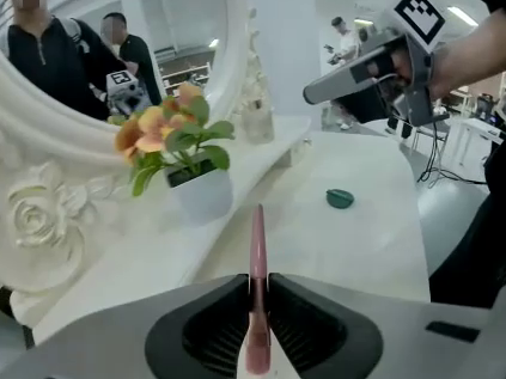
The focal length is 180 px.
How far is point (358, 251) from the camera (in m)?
0.25
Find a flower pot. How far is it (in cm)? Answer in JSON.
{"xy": [203, 199], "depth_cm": 19.5}
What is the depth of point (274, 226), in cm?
32.2
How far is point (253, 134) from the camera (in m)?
0.39
